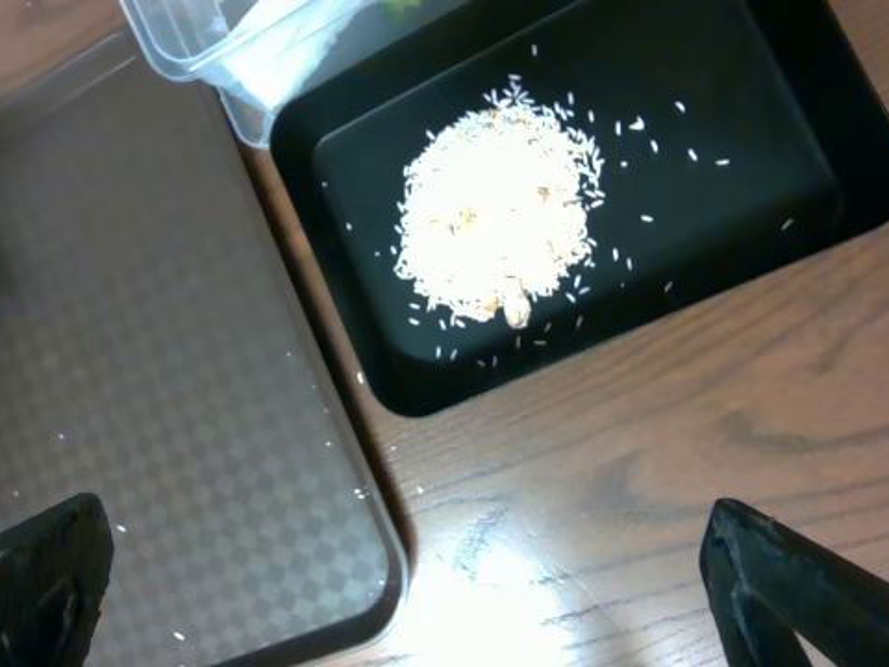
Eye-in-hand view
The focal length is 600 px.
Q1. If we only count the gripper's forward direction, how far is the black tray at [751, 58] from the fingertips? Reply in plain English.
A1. Measured along the approach axis, the fingertips are short of the black tray at [751, 58] by 0.271 m.

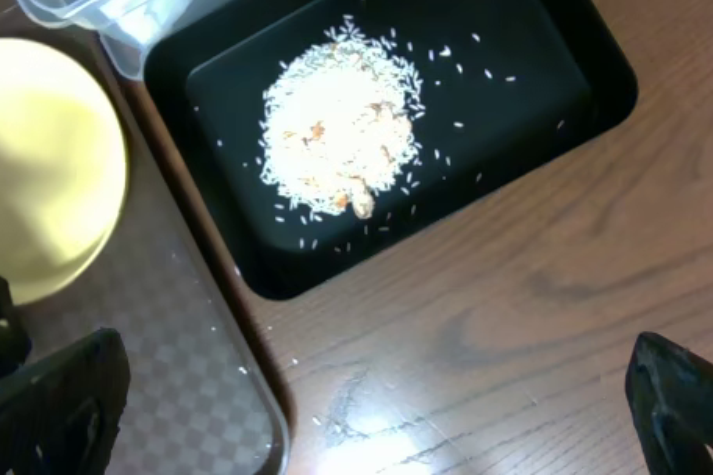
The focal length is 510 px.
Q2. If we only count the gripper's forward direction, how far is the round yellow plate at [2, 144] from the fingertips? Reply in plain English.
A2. Measured along the approach axis, the fingertips are short of the round yellow plate by 0.276 m.

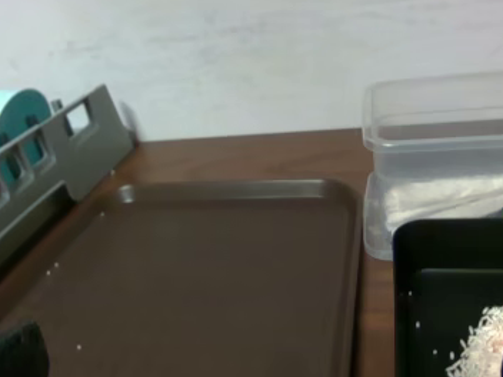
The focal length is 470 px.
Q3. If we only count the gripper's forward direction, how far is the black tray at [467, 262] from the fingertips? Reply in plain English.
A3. Measured along the approach axis, the fingertips are short of the black tray at [467, 262] by 0.224 m.

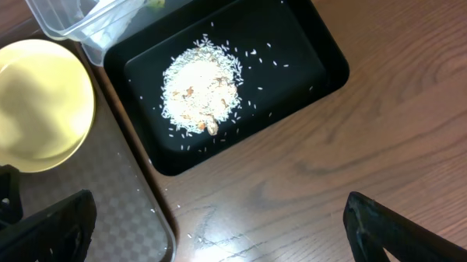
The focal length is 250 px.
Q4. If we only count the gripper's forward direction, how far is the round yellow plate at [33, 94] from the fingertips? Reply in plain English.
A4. Measured along the approach axis, the fingertips are short of the round yellow plate by 0.279 m.

